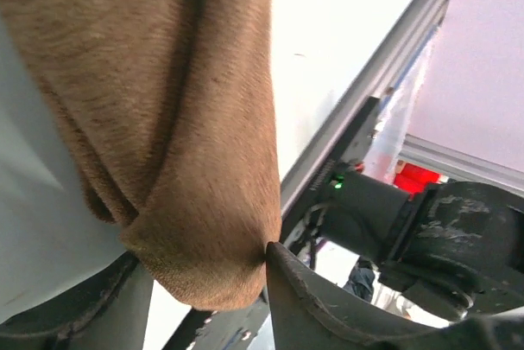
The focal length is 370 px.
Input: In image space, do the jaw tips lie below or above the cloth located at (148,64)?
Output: Below.
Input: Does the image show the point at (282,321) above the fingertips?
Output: No.
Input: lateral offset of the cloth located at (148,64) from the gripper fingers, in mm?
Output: Left: 15 mm.
